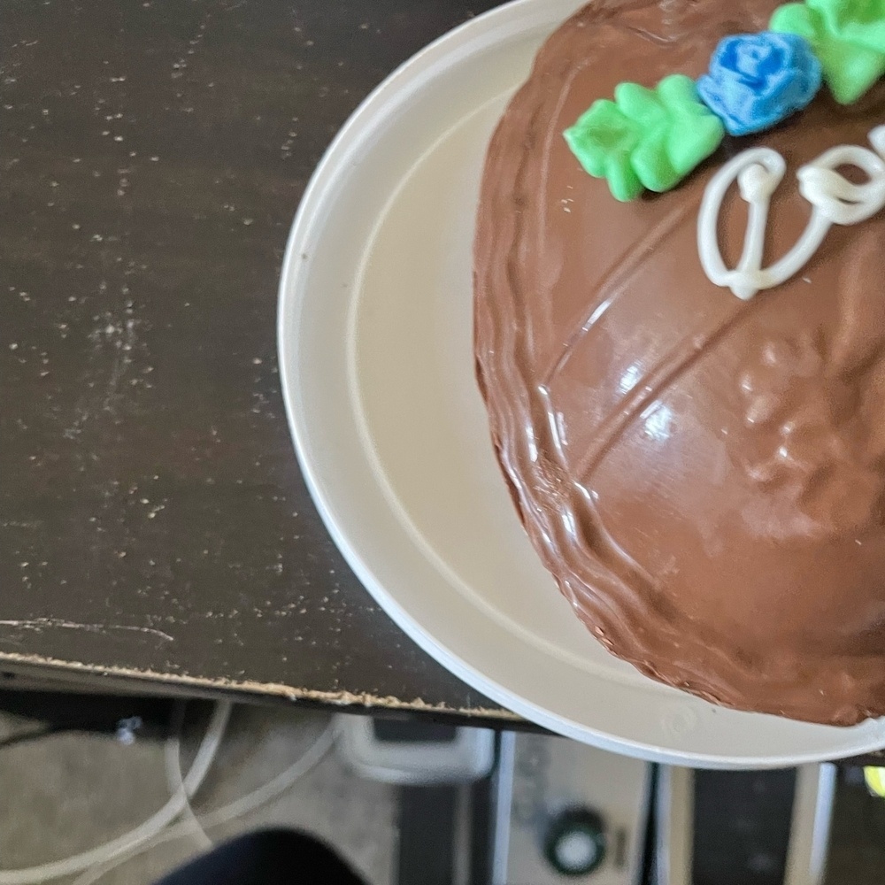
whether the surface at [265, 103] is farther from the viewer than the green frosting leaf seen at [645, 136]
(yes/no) yes
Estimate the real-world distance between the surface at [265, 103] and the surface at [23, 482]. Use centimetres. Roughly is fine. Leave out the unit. 14
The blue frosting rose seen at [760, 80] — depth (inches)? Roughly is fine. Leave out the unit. 11
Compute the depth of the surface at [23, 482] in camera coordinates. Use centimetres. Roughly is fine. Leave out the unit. 38
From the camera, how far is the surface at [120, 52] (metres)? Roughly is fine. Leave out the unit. 0.41
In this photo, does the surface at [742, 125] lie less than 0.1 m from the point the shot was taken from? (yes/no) no
